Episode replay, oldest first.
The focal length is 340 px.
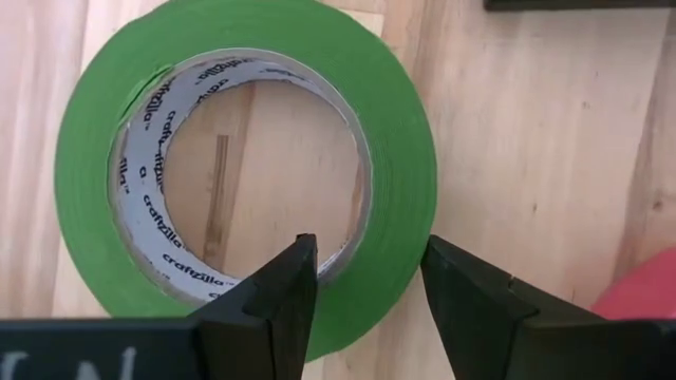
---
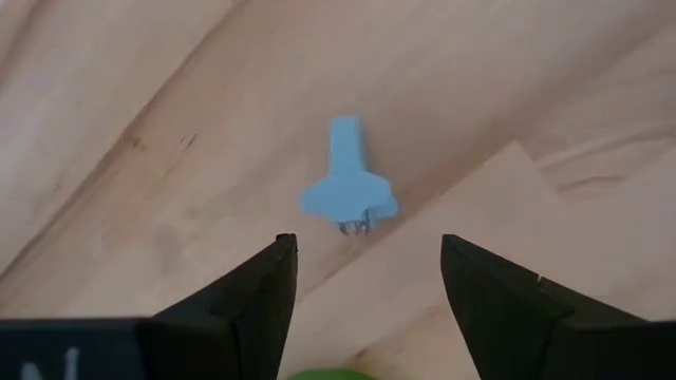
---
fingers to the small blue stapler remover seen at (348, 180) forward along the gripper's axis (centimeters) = 2.7
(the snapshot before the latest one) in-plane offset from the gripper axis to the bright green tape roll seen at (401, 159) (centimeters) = right by 0.7 / up by 3.2
